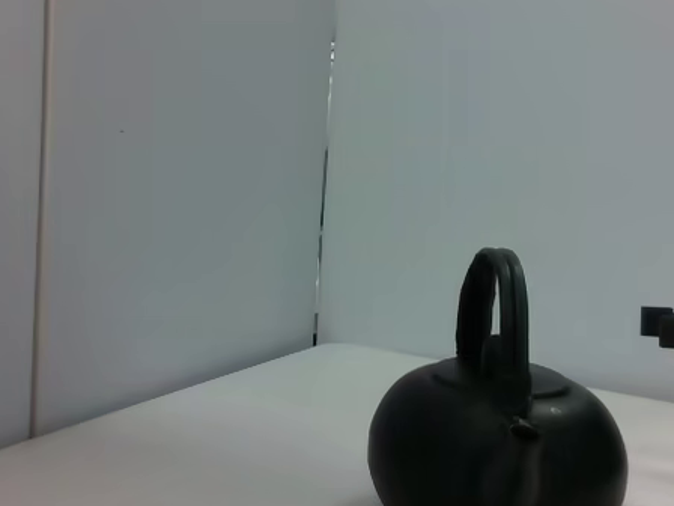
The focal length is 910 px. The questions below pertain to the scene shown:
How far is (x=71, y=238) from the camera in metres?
0.630

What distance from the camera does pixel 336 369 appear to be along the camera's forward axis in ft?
2.800

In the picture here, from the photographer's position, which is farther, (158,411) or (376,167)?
(376,167)

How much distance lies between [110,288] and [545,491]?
0.361 m

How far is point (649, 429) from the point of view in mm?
735

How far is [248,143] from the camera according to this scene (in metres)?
0.815

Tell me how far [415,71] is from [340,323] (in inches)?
10.63

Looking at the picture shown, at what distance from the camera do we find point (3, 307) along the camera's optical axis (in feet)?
1.916

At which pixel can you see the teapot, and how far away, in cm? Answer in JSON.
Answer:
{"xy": [497, 467], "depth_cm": 43.8}

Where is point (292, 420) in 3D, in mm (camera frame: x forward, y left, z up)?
(690, 33, -126)

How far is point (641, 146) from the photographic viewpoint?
82.4 cm

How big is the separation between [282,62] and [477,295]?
43.1 centimetres

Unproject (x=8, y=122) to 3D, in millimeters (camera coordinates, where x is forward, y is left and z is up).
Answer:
(569, 207, 82)

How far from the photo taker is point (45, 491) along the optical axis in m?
0.526

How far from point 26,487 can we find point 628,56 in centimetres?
60.8

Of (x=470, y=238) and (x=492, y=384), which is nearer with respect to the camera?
(x=492, y=384)

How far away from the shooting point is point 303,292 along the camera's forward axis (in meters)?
0.934

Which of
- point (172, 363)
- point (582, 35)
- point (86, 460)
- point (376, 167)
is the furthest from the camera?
point (376, 167)
